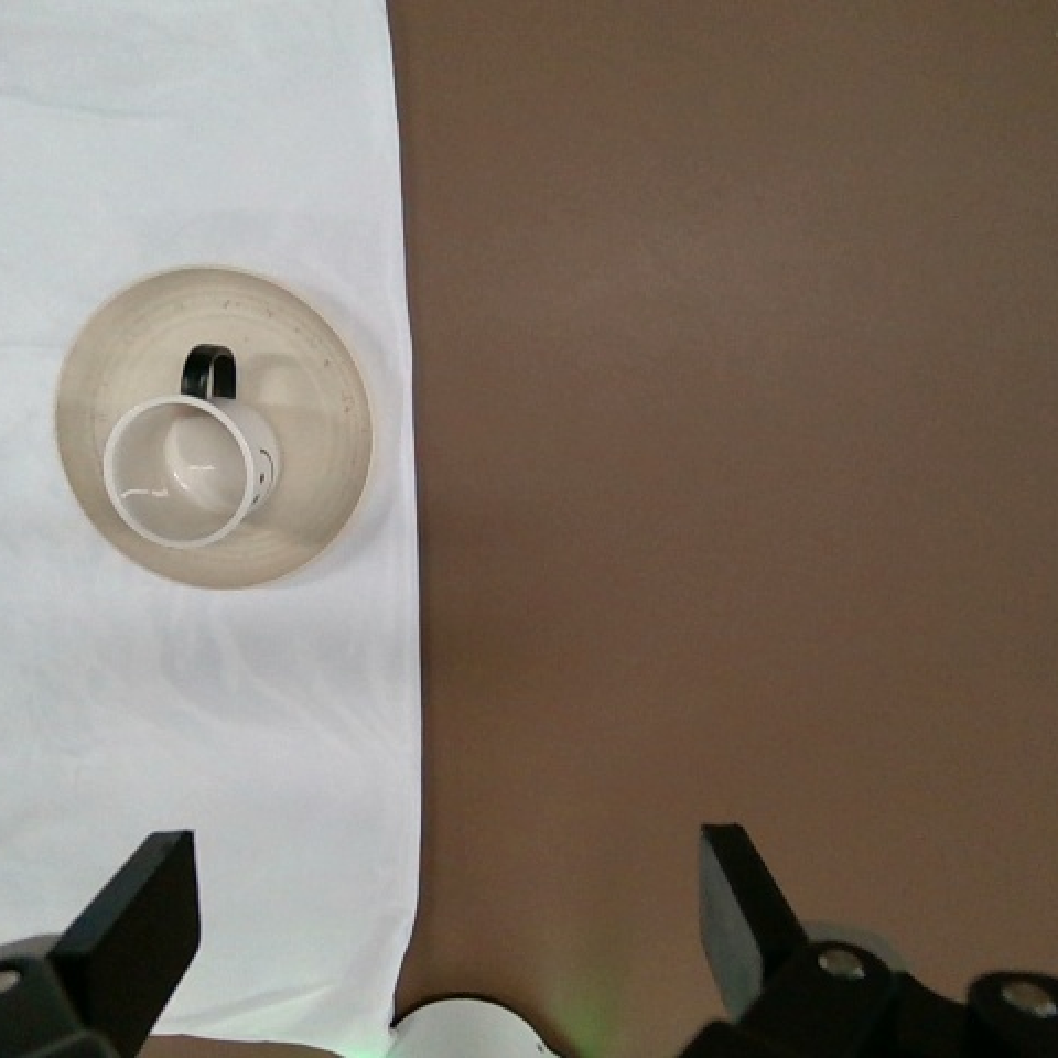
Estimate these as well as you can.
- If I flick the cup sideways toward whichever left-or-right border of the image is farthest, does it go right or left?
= right
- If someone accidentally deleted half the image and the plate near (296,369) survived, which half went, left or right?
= right
